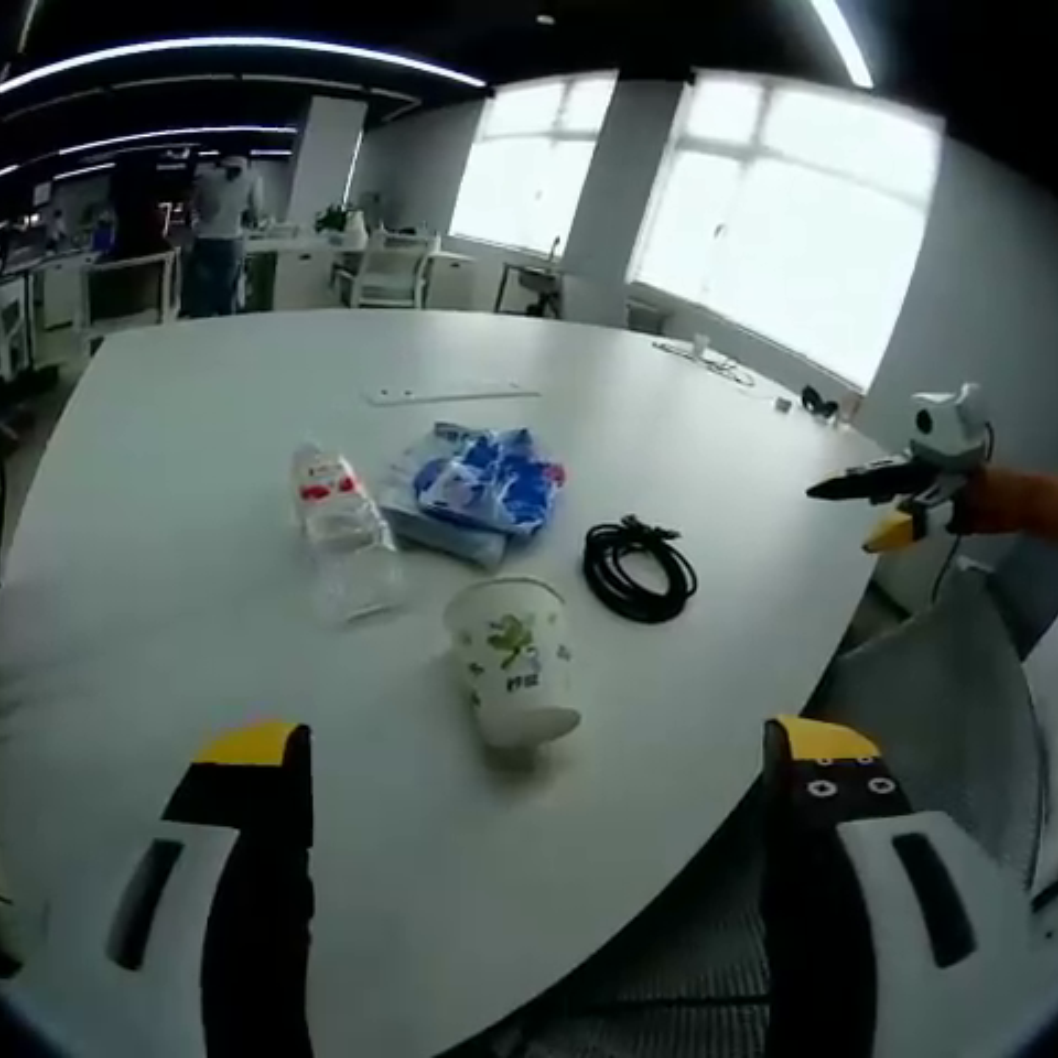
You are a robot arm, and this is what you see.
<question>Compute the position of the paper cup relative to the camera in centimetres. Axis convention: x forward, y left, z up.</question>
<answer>(22.8, 1.1, -7.0)</answer>
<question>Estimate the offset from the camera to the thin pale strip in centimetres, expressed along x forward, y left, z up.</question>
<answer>(65.0, 12.3, 19.1)</answer>
